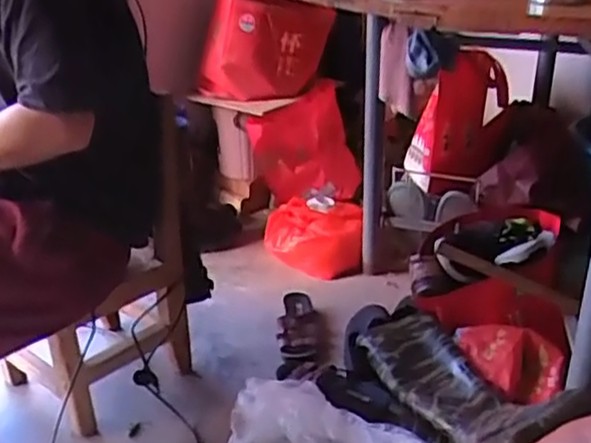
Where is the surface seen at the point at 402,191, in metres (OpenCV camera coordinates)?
(0.264, -0.073, 1.710)

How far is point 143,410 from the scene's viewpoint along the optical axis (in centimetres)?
129.1

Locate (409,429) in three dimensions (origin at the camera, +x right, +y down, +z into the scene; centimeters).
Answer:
(20.5, 37.5, 124.5)

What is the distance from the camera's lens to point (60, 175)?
3.519 feet

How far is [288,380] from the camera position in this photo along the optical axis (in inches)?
53.39

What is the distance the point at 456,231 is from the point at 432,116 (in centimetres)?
29.3

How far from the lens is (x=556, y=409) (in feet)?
3.824

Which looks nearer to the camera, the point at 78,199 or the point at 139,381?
the point at 78,199

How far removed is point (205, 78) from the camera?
6.281 feet

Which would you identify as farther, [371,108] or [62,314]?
[371,108]

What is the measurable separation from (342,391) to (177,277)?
15.17 inches

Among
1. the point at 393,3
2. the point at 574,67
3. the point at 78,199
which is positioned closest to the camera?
the point at 393,3

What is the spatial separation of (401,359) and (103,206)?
2.102 feet

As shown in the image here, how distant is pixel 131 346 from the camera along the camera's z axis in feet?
4.154

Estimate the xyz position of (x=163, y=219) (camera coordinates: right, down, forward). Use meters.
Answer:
(-0.246, -0.003, 1.310)

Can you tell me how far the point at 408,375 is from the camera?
4.353 feet

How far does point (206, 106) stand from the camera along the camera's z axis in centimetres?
190.1

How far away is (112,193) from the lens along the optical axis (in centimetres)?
111.0

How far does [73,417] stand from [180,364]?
9.45 inches

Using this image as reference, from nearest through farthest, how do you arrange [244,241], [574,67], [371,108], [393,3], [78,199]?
1. [393,3]
2. [78,199]
3. [371,108]
4. [574,67]
5. [244,241]

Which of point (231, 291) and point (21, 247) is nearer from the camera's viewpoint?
point (21, 247)

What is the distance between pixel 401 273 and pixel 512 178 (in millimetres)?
378

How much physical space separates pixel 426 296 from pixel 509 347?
0.202 m
